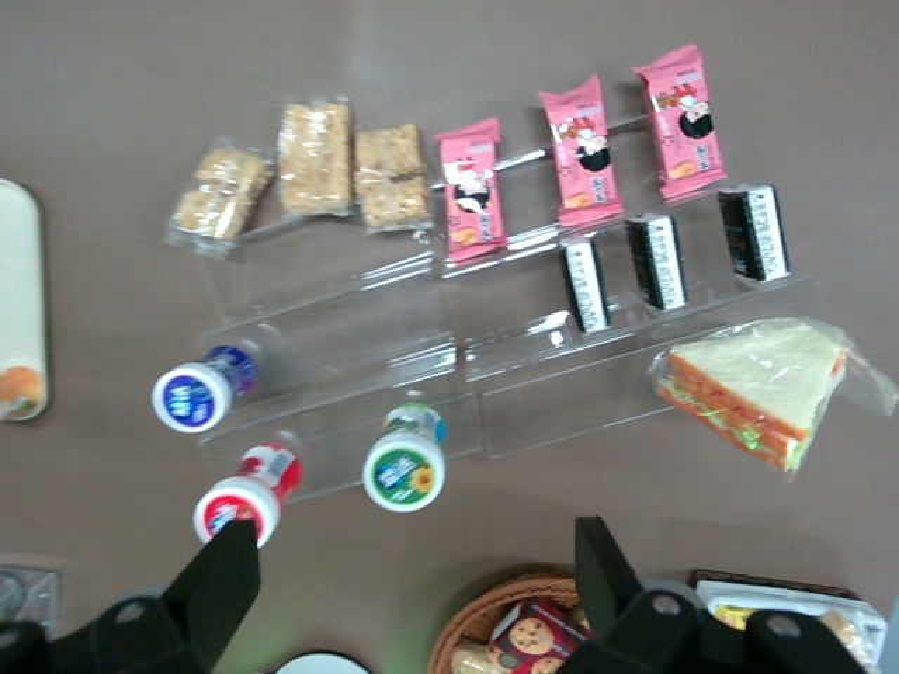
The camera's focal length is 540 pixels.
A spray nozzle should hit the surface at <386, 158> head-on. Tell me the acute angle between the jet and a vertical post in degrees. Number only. 19
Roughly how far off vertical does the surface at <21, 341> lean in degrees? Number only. 89
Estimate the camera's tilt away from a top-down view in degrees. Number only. 13
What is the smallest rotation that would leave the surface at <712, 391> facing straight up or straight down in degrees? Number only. 65
